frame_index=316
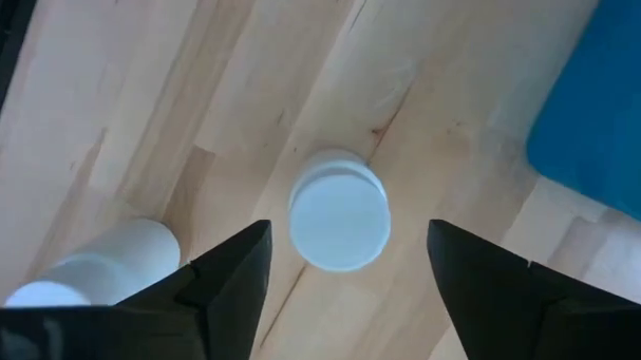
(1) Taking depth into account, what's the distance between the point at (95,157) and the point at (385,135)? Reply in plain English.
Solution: Just about 16 cm.
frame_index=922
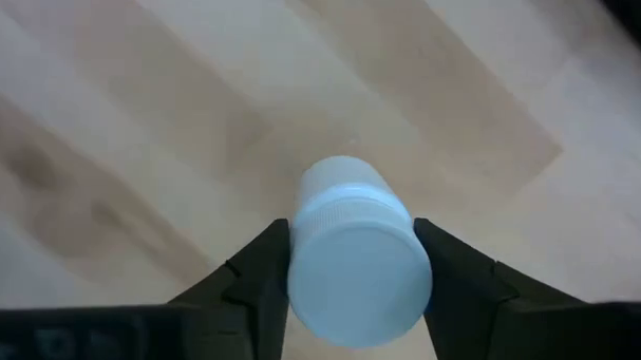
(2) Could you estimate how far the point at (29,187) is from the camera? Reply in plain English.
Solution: It's 17 cm away.
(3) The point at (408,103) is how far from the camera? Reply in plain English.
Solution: Maybe 16 cm.
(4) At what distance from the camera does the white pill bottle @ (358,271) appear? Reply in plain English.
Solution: Maybe 8 cm.
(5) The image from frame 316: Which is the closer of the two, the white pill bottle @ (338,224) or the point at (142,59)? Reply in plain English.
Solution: The white pill bottle @ (338,224) is in front.
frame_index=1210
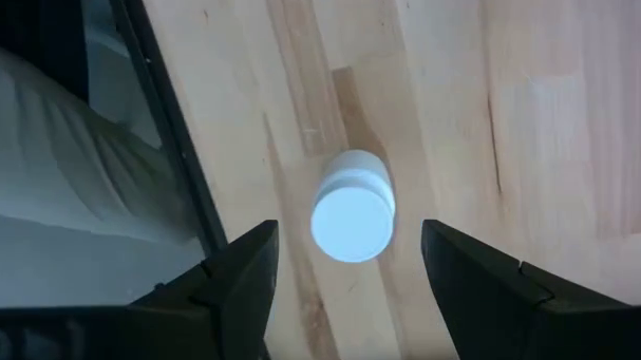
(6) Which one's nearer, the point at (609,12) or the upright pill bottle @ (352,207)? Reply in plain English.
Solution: It's the upright pill bottle @ (352,207).
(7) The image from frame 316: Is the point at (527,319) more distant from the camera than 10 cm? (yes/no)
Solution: No.
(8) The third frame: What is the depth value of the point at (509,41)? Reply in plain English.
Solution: 18 cm.
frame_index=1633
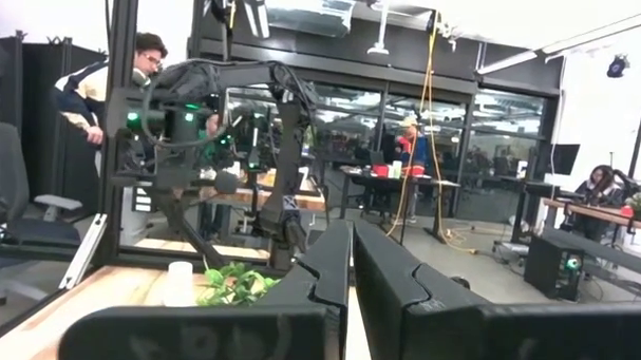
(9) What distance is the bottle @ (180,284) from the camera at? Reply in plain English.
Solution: Close to 57 cm.
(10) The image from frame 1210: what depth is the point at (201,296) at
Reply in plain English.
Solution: The camera is 6 cm from the point at (201,296).
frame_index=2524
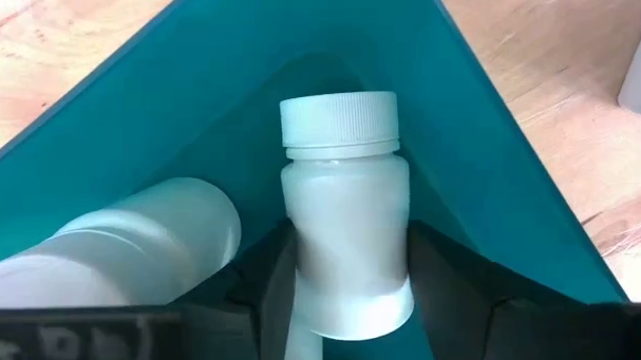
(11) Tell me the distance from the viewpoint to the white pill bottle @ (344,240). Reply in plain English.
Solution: Depth: 9 cm.
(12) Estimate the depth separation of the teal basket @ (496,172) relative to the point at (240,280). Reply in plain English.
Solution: 6 cm farther.
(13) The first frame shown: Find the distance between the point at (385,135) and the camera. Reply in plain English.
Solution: Maybe 18 cm.
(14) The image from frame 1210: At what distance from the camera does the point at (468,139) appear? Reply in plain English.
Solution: Roughly 20 cm.
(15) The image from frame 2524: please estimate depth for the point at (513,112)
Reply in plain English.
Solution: Its depth is about 13 cm.
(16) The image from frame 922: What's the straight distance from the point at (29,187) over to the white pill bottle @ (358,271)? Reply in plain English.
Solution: Approximately 18 cm.
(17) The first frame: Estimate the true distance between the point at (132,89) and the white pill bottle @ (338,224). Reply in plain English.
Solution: The distance is about 14 cm.
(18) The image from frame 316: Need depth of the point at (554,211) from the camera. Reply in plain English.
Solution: It's roughly 19 cm from the lens.
